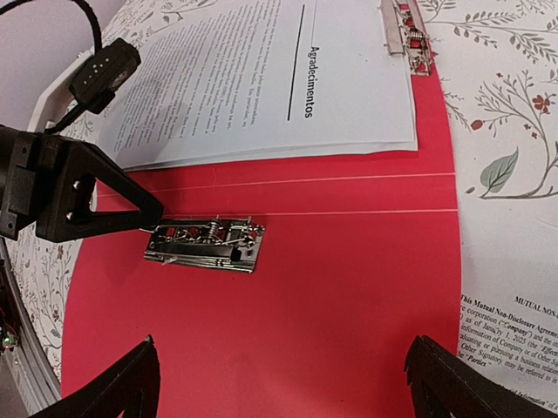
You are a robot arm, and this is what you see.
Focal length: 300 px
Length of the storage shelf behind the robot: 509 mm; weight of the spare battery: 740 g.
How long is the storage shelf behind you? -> 509 mm
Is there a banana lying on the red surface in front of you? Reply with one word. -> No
Tell me the distance from the viewpoint to point <146, 281>. -> about 20.6 cm
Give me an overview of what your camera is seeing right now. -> A flat red sheet or folder lies on a cloth with a floral pattern, with a metal clip-like piece on it and a black pointed tool reaching in from the left. Printed white pages lie at the top and on the right, and another metal piece is at the top edge. Dark, blurry shapes, likely your gripper's fingers, show at the bottom corners.
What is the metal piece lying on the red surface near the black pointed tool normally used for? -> It looks like a metal binder mechanism, which is normally used to hold loose papers in place in a file.
Checking: how far is point <77, 253> from my camera right now? -> about 27.0 cm
